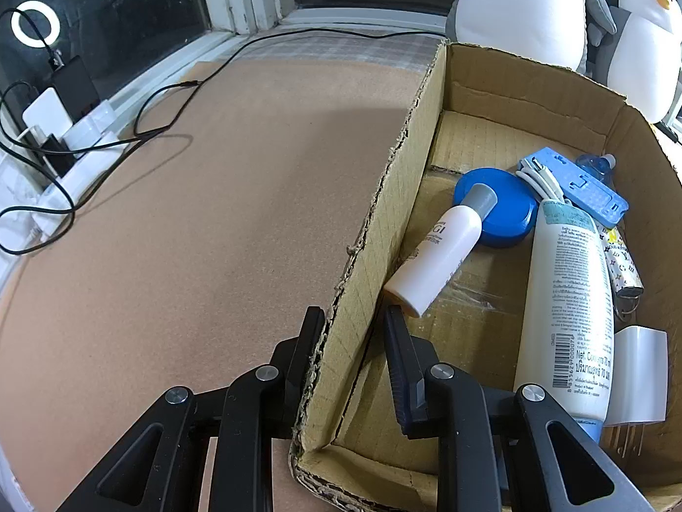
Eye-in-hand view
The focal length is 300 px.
(1) If this photo were rotated 180 degrees, which side of the tall white lotion bottle at pixel column 569, row 304 would the small white bottle at pixel column 439, row 255 be on: left or right?
Solution: right
(2) When shrinking the frame from the right edge only, which survives the crop longest, the small white bottle at pixel column 439, row 255 or the tall white lotion bottle at pixel column 569, row 304?
Solution: the small white bottle
(3) Would it be accurate to say the tall white lotion bottle at pixel column 569, row 304 is farther from the camera than the blue round lid at pixel column 503, row 215?
Solution: no
(4) Would the tall white lotion bottle at pixel column 569, row 304 have a smaller row number than the blue round lid at pixel column 503, row 215 in an image array where row 0 is the top?
Solution: no
(5) To push the blue round lid at pixel column 503, row 215 off the nearer of the photo's left and right edges, which side of it do I poke, left or right?
Solution: left
(6) Which would a tape measure from the camera show a smaller reading for, the tall white lotion bottle at pixel column 569, row 304 or the blue round lid at pixel column 503, row 215?
Solution: the tall white lotion bottle
